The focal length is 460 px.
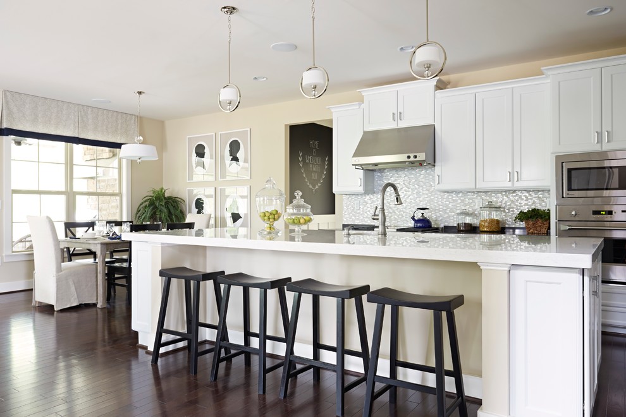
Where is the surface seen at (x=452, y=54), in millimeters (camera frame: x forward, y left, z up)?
(4609, -1388, 1539)

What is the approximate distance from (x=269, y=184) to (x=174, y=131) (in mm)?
5027

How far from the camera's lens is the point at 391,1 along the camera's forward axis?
11.4ft

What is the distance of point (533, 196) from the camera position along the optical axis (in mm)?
4906

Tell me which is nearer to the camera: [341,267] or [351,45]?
[341,267]

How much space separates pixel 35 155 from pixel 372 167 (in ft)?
15.6

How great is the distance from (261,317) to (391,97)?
3438mm

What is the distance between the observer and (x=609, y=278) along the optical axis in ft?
13.6

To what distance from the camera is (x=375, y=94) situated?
544 centimetres

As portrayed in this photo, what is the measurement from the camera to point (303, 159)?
26.2 feet

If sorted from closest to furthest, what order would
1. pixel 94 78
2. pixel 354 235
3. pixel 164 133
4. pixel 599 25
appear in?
pixel 354 235 < pixel 599 25 < pixel 94 78 < pixel 164 133

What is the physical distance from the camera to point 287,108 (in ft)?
22.0

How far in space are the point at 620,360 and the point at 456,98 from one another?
9.53 ft

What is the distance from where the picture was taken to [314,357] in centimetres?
298

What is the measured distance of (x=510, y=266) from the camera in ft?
7.14

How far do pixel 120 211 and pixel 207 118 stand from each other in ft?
6.83

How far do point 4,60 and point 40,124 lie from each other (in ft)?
5.61

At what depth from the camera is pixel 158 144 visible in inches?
317

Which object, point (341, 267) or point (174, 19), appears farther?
point (174, 19)

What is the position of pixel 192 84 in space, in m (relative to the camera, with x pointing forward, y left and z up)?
(5.72, 1.49, 1.54)

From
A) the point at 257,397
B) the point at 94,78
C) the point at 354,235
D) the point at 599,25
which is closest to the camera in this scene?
the point at 257,397

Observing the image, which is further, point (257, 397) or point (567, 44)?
point (567, 44)

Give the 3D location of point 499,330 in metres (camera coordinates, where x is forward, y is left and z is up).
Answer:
(2.20, -0.88, -0.58)
